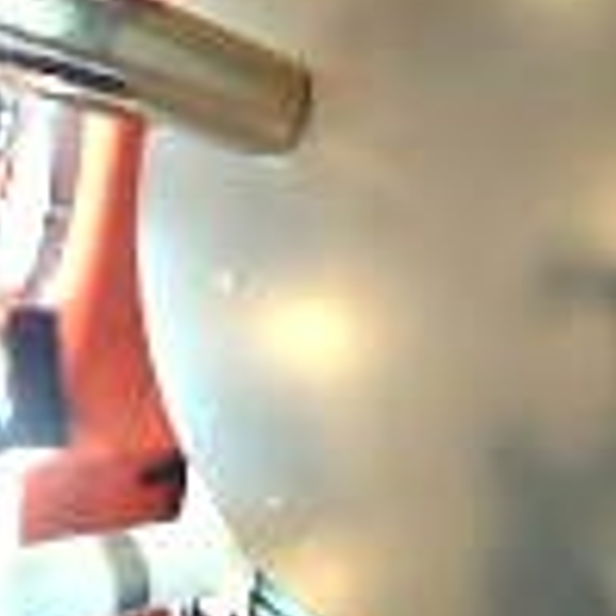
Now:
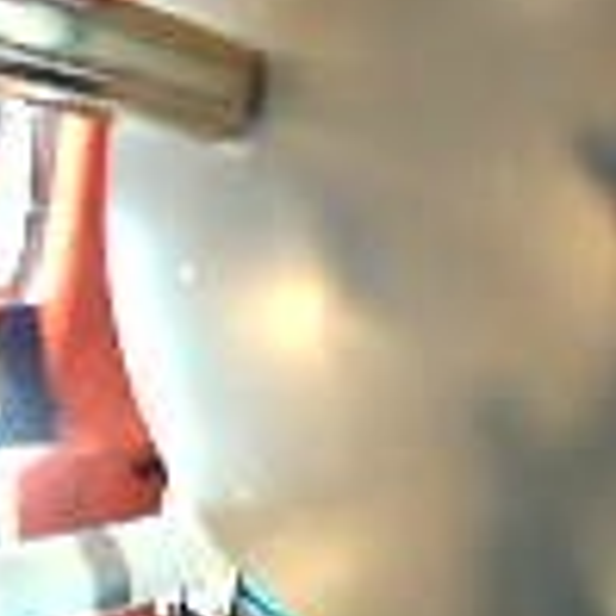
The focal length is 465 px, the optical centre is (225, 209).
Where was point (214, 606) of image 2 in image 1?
[228, 612]
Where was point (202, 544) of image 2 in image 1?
[223, 549]
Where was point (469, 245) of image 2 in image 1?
[501, 267]
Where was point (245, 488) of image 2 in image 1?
[276, 495]
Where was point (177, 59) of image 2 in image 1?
[227, 72]
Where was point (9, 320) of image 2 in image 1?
[25, 321]
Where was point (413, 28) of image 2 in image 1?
[454, 57]
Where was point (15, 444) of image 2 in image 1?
[26, 446]
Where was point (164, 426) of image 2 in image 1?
[196, 432]
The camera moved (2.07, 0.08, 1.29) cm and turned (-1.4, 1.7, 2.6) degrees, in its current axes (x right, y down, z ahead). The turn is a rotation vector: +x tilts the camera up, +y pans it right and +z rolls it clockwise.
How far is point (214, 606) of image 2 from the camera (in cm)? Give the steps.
In image 1: (228, 612)
Lens distortion: too large to triangulate
Estimated depth ≈ 45.2 cm
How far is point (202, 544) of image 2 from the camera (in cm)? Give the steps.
In image 1: (223, 549)
Lens distortion: too large to triangulate
Estimated depth ≈ 46.2 cm
